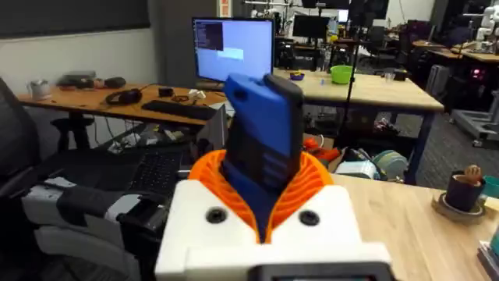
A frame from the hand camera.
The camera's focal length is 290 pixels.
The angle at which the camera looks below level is 23°.
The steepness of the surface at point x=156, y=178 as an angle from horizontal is 5°.
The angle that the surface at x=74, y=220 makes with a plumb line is 2°.
